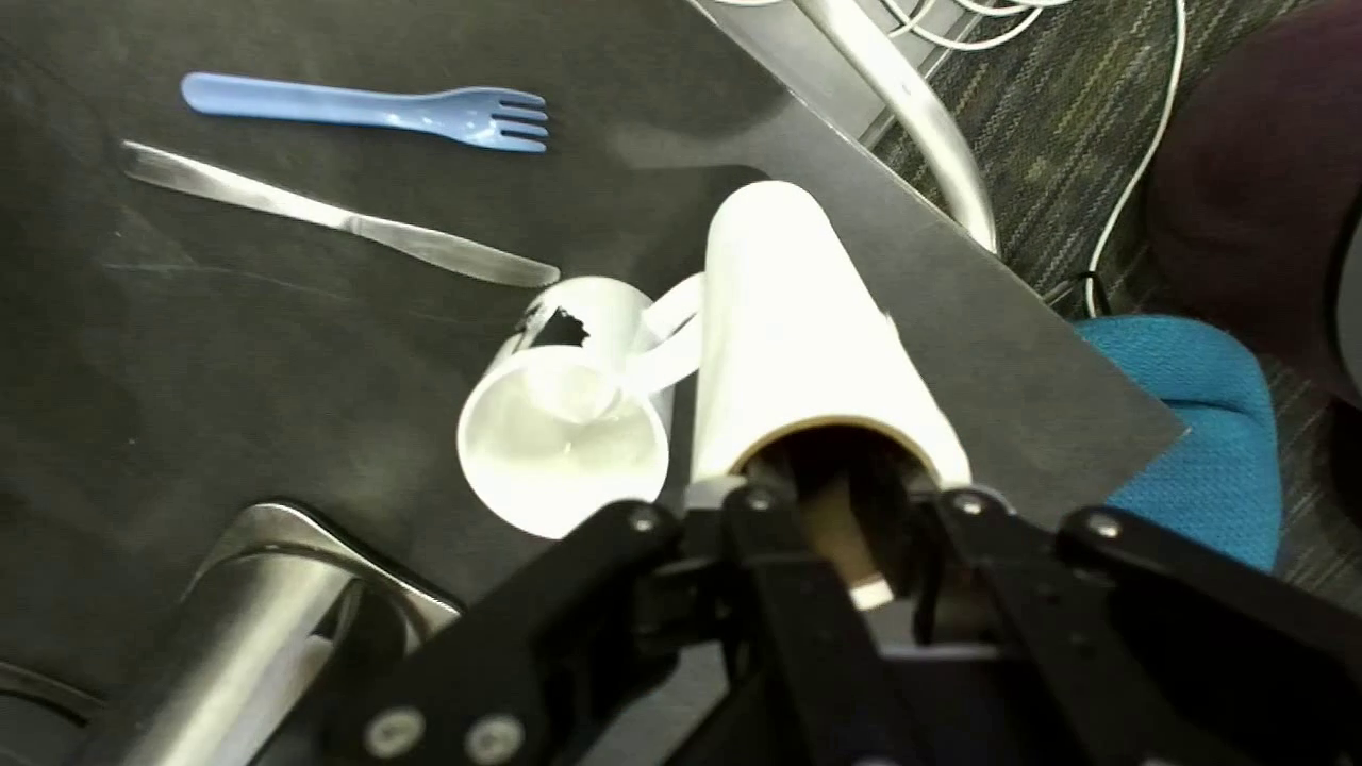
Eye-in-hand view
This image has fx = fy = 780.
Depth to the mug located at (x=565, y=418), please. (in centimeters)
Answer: 39 cm
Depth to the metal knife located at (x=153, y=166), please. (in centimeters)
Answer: 38 cm
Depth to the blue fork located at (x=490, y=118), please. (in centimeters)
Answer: 36 cm
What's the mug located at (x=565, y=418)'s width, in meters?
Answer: 0.08 m
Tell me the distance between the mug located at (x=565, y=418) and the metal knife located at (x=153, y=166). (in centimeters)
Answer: 23 cm
